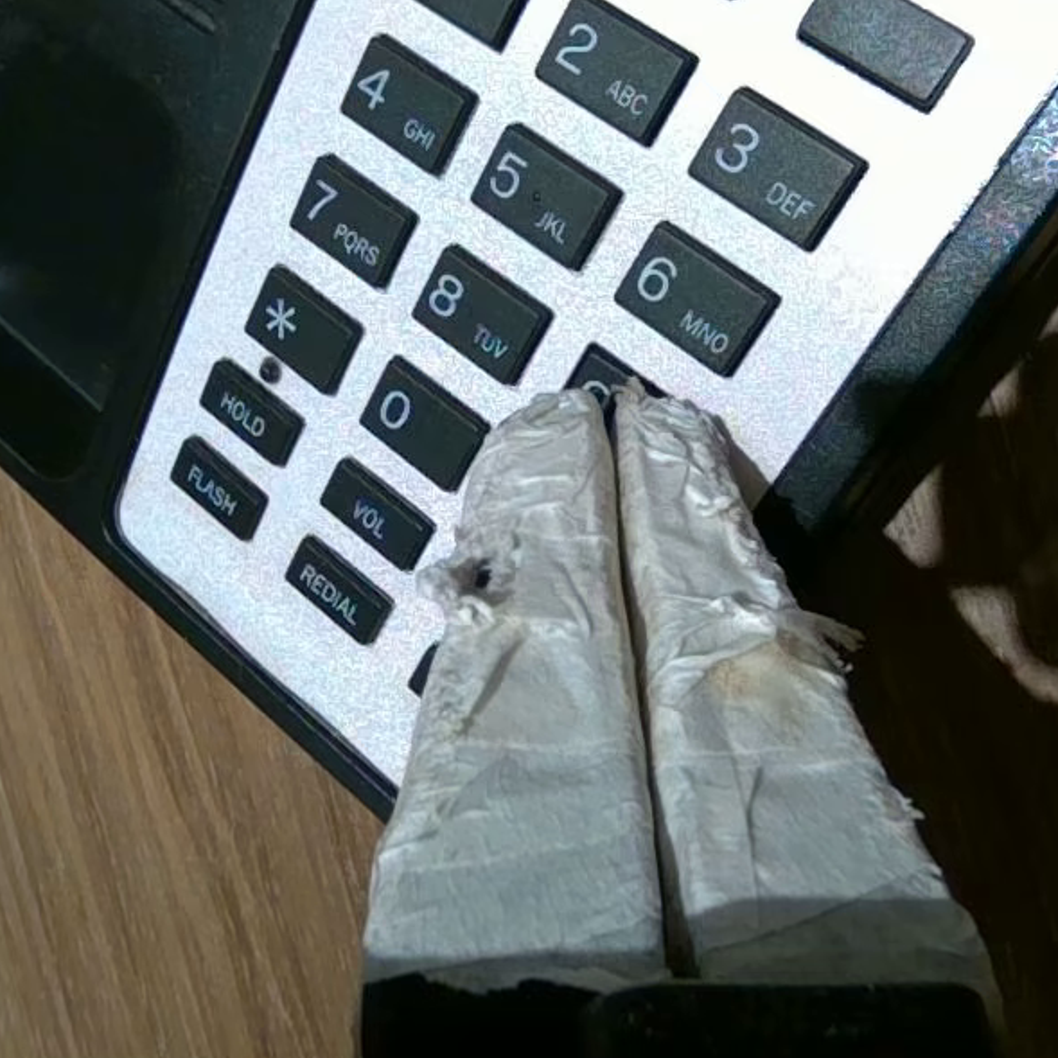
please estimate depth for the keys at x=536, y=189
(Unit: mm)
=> 120 millimetres
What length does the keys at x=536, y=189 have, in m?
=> 0.014 metres
